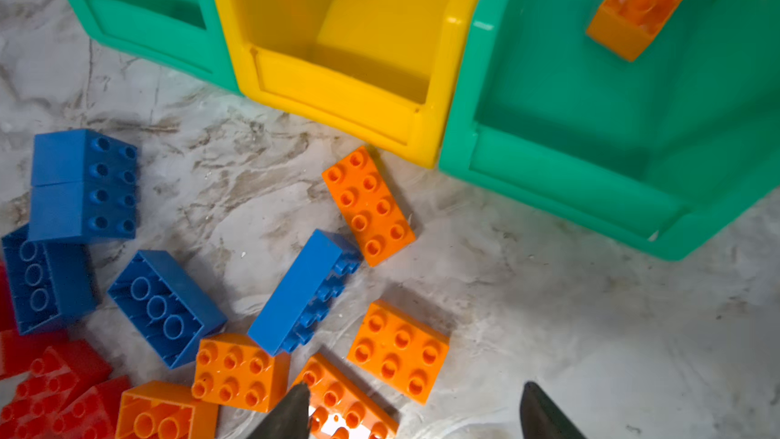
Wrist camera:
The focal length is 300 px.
Q1. Would turning the camera left swing it away from or toward the blue brick @ (x=154, y=292)?
A1. Toward.

Q2. If this photo were rotated 90 degrees counterclockwise, would the blue brick @ (x=154, y=292) be below or above the orange lego @ (x=372, y=212)?
A2. Below.

